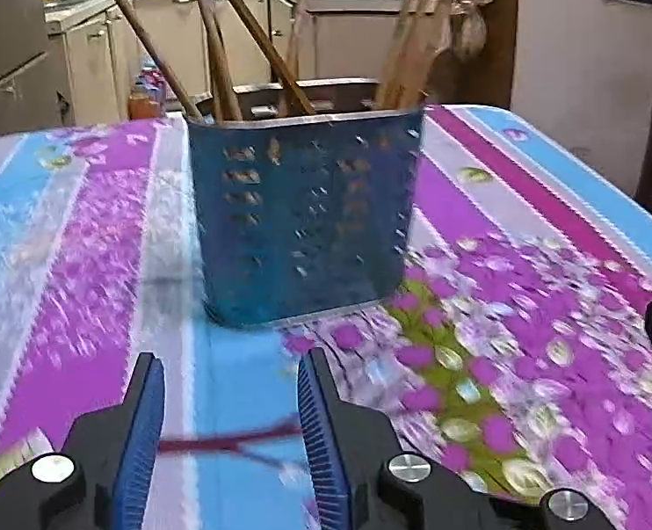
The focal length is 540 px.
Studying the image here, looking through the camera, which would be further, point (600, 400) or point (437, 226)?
point (437, 226)

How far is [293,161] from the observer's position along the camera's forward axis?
29.9 centimetres

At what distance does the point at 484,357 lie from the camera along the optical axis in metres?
0.342

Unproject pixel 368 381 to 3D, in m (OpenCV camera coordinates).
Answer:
(0.027, 0.070, 0.322)

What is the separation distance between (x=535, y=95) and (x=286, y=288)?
150.8 cm

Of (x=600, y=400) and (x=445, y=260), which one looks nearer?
(x=600, y=400)

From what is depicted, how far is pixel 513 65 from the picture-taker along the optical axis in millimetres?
1499

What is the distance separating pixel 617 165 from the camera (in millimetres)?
1799

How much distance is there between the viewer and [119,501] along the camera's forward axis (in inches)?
2.89

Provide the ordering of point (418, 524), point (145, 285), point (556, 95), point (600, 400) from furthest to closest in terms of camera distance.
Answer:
point (556, 95), point (145, 285), point (600, 400), point (418, 524)

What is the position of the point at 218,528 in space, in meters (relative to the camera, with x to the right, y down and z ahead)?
(-0.046, 0.127, 0.233)

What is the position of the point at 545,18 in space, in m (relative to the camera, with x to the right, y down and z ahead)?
(0.702, -0.722, 1.442)

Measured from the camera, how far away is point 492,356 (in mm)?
342

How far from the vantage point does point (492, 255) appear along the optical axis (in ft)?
1.448

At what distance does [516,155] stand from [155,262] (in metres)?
0.451

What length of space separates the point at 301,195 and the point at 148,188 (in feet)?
0.897

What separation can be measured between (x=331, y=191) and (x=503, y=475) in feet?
0.621

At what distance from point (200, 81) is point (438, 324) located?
3.024 metres

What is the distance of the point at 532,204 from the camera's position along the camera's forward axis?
0.524m

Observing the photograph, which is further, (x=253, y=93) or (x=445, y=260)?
(x=445, y=260)

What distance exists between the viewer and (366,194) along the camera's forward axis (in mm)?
329

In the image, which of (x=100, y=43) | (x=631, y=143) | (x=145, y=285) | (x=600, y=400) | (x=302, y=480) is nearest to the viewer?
(x=302, y=480)

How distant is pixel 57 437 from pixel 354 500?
0.252m
